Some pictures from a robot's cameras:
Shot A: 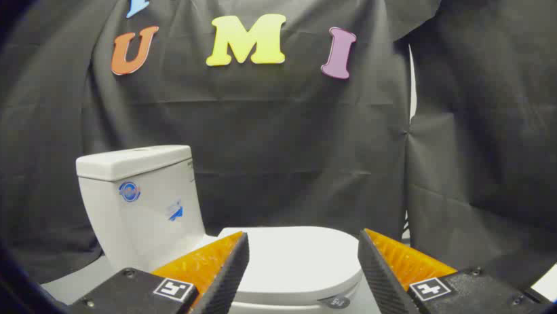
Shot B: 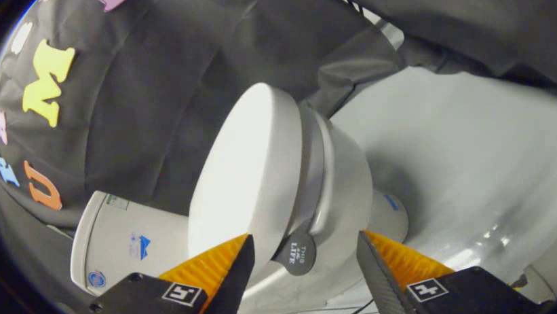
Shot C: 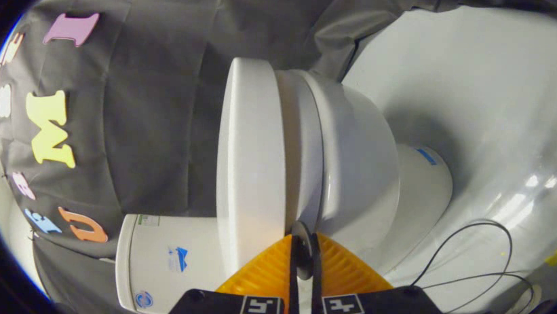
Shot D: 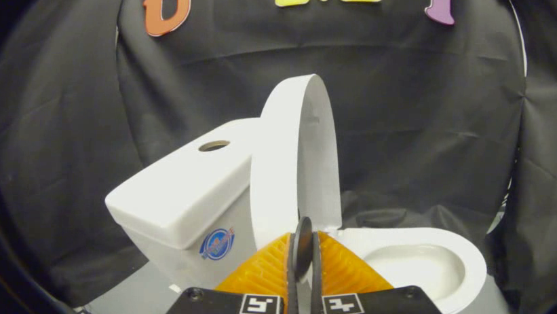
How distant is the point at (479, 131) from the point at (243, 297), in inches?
About 34.4 inches.
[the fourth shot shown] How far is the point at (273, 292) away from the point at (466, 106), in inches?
About 32.1 inches.
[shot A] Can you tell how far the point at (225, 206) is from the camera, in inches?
About 46.3 inches.
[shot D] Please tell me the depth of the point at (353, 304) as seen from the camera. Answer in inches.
About 2.4 inches.
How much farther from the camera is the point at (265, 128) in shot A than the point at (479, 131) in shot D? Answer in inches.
21.0 inches.
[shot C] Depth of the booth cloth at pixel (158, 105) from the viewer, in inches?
About 31.1 inches.
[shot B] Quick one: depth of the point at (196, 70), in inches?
About 31.4 inches.
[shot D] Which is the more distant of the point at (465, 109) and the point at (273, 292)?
The point at (465, 109).
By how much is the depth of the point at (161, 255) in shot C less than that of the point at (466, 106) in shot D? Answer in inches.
3.0 inches.
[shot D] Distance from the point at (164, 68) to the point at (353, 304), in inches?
About 34.2 inches.
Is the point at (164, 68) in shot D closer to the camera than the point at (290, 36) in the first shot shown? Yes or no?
Yes.
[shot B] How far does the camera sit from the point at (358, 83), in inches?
About 33.9 inches.
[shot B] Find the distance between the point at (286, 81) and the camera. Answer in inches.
About 34.6 inches.
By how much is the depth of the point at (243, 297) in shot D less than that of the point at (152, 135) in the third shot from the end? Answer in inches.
31.8 inches.
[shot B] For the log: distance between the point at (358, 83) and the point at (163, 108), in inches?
About 34.0 inches.
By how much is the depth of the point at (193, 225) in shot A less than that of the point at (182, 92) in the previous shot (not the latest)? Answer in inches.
8.0 inches.
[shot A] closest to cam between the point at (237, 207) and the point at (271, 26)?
The point at (271, 26).
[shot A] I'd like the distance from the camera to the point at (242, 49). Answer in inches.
About 37.2 inches.
